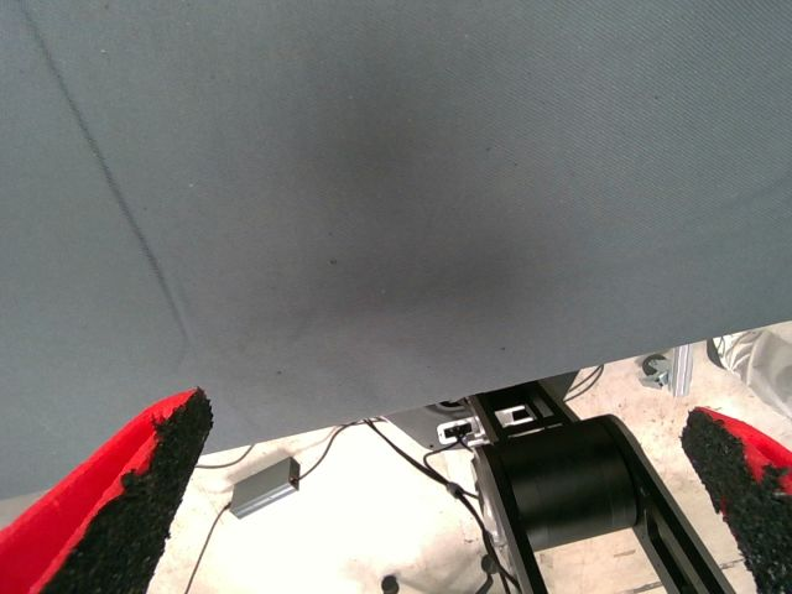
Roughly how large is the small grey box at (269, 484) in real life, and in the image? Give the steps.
True size: about 22.5 cm
Edge pixels: (230, 504), (298, 471)
Size in the image = sqrt((298 - 230)^2 + (504 - 471)^2) = 76 px
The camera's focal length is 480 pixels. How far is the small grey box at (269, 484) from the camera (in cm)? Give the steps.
Depth = focal length * true size / size in the image = 480 * 22.5 / 76 = 142.1 cm
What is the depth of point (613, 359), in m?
0.250
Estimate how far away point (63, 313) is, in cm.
19.5
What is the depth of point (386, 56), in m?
0.167
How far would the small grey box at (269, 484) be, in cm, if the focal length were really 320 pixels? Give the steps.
Depth = focal length * true size / size in the image = 320 * 22.5 / 76 = 94.7 cm
